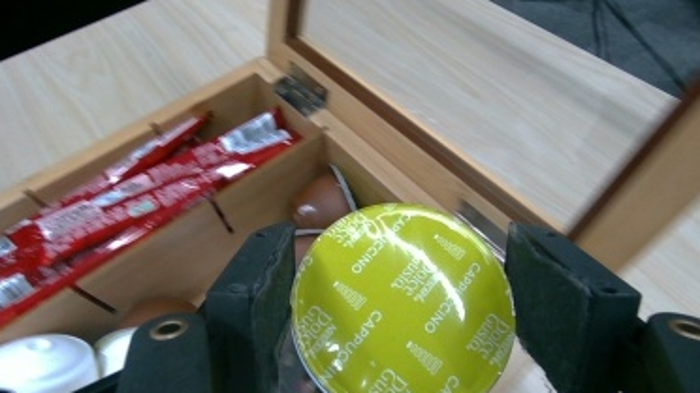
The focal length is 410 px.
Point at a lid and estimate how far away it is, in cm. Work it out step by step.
Pixel: (405, 313)
Edge pixels: (294, 314), (512, 314)
Apparent size = 512 - 294 = 218 px
Actual size ~ 4.3 cm
Distance from the camera = focal length * actual size / apparent size = 410 * 4.3 / 218 = 8.1 cm
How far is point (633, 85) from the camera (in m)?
0.34
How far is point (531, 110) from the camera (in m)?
0.33
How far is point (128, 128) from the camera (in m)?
0.23
